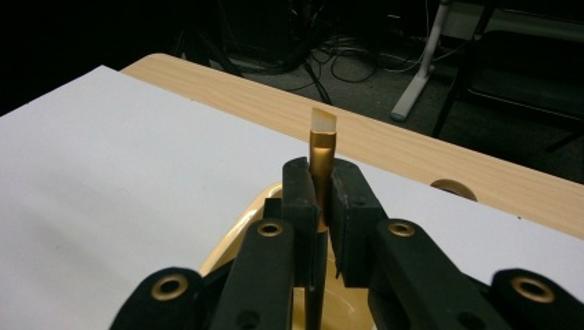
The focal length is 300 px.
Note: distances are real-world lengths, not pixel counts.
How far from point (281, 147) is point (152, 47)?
4.001 feet

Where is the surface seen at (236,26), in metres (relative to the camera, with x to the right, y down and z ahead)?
(-0.301, -0.752, 1.627)

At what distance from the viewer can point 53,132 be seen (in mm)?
378

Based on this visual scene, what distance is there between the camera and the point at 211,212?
289 millimetres

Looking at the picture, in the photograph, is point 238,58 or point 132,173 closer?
point 132,173

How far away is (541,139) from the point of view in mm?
1258

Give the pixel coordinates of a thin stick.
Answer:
(320, 146)

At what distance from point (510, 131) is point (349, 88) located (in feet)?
2.456

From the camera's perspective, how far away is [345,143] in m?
0.376

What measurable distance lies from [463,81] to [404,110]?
50.5 cm

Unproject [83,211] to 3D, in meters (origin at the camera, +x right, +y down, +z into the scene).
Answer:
(-0.207, 0.046, 0.295)

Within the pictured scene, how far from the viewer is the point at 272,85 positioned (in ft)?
5.295

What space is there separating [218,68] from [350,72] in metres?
0.757

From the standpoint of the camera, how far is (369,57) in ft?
5.788

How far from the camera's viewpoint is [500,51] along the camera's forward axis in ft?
2.924

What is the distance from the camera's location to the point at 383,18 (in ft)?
5.901

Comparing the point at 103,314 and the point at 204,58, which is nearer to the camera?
the point at 103,314

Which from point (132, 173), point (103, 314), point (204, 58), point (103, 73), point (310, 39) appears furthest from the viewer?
point (310, 39)
